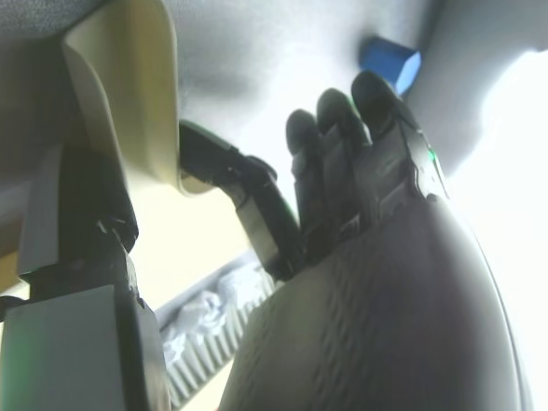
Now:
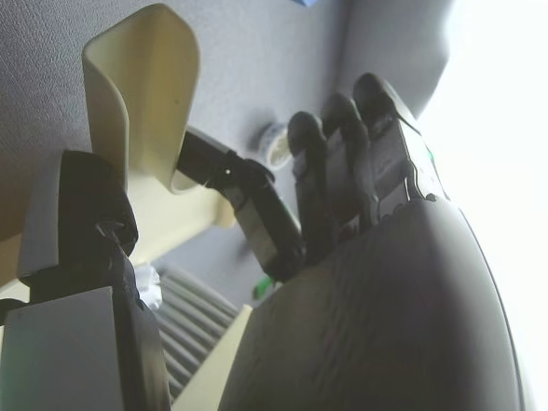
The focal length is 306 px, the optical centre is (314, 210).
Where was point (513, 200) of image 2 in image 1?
[539, 248]
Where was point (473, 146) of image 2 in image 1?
[504, 199]
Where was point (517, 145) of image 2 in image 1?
[543, 201]
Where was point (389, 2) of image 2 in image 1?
[442, 86]
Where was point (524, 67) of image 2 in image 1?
out of view
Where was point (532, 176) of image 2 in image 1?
out of view
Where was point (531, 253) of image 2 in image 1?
out of view
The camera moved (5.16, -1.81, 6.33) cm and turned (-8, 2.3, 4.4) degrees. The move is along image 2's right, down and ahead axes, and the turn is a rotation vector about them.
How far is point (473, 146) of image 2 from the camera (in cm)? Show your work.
Same point in image 1: (504, 199)
Lens distortion: small
With the camera's turn undone = (504, 199) rotated by (8, -2.3, -4.4) degrees = (488, 142)
Shift in x = 488 − 473 = 15 px
Pixels from centre = 488 − 314 = 174 px
Depth = (focal length × move right − pixels from centre × move ahead) ÷ shift = (306 × 5.16 − 174 × 6.33) ÷ 15 = (1578.96 − 1101.42) ÷ 15 = 477.54 ÷ 15 = 31.8 cm
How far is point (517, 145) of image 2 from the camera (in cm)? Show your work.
Same point in image 1: (543, 201)
Lens distortion: small
With the camera's turn undone = (543, 201) rotated by (8, -2.3, -4.4) degrees = (525, 142)
Shift in x = 525 − 517 = 8 px, too small to triangulate
Depth ≈ 30.2 cm
